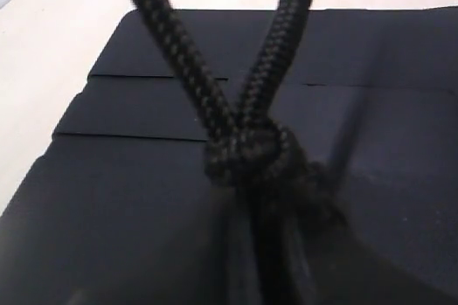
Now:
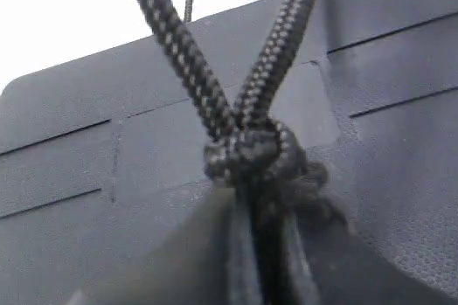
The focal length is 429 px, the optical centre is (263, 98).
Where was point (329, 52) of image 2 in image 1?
out of view
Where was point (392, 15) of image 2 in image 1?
out of view
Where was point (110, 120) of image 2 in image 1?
[227, 79]
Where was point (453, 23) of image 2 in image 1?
out of view
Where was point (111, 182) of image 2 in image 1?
hidden
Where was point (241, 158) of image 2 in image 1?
moved
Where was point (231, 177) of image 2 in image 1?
on the gripper
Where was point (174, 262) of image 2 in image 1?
on the gripper
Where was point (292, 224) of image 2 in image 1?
on the gripper
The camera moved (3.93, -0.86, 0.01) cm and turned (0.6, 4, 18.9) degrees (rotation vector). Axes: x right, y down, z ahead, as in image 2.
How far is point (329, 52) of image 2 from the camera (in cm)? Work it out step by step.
In image 1: out of view, so can't triangulate
Estimated depth ~ 19.8 cm
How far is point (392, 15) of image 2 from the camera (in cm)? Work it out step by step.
In image 1: out of view, so can't triangulate
Estimated depth ~ 20.0 cm
